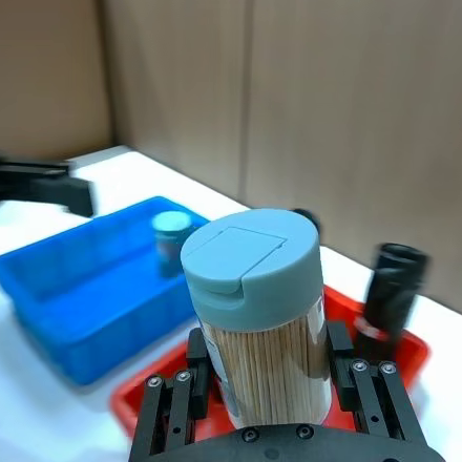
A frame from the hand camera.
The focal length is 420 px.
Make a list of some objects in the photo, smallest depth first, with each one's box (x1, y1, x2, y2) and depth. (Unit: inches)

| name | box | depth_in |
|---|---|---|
| red plastic tray | [111, 287, 429, 441] | 12.7 |
| black bottle | [355, 244, 429, 362] | 13.3 |
| small blue-capped bottle | [151, 211, 195, 277] | 19.9 |

